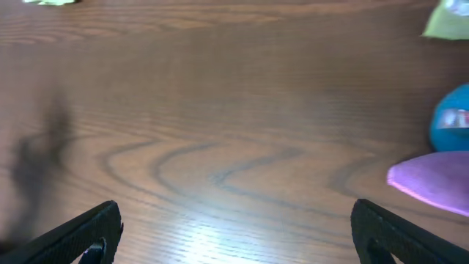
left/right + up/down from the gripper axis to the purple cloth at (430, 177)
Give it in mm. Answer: 183 right, 58 down
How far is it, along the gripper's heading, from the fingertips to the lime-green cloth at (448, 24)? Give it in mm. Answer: 197
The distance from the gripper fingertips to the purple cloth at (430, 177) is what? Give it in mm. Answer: 222
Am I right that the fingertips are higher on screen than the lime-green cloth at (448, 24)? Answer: no
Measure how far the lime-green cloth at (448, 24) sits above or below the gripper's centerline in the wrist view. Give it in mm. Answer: 70 up
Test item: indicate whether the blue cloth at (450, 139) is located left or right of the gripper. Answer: right
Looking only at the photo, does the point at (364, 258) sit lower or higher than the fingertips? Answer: lower
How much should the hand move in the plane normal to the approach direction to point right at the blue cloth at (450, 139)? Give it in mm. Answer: 212 right, 32 down
